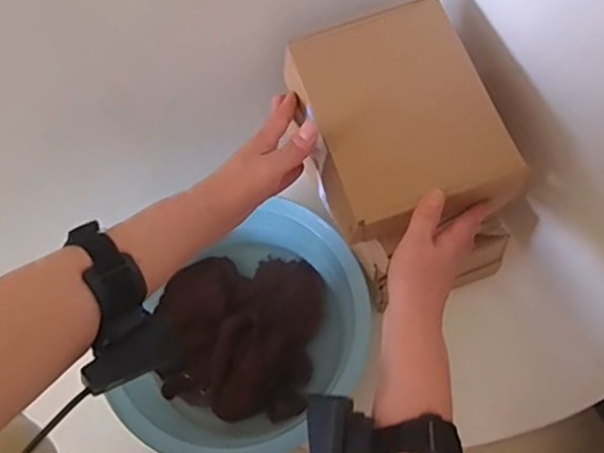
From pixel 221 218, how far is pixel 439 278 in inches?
6.86

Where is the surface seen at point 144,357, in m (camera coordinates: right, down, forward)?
(-0.183, 0.153, 0.689)

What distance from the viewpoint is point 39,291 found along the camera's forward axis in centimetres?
36.5

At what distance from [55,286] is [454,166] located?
34.6 centimetres

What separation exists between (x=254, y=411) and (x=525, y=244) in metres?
0.372

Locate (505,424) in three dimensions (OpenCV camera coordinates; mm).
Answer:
(229, 222, 639)

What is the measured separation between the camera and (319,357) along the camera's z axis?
64.8cm

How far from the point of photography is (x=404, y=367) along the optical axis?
39.9cm

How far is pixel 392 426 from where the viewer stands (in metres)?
0.377

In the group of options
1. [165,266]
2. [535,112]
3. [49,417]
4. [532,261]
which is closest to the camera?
[49,417]

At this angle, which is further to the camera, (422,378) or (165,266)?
(165,266)

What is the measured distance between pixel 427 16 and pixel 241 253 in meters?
0.352

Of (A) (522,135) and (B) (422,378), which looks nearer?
(B) (422,378)

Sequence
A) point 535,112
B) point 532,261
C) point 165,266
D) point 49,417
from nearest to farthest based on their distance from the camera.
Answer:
point 49,417
point 165,266
point 535,112
point 532,261

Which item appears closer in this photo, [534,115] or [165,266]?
[165,266]

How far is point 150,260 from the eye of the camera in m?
0.423

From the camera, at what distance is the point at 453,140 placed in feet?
1.768

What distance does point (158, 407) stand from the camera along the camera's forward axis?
635 mm

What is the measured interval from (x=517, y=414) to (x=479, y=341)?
0.306 ft

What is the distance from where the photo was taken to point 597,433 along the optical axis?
72.7 centimetres

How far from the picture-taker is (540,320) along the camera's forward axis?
65.7 cm

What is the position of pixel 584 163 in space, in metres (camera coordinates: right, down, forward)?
(0.276, -0.062, 0.554)

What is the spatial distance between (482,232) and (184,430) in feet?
1.281
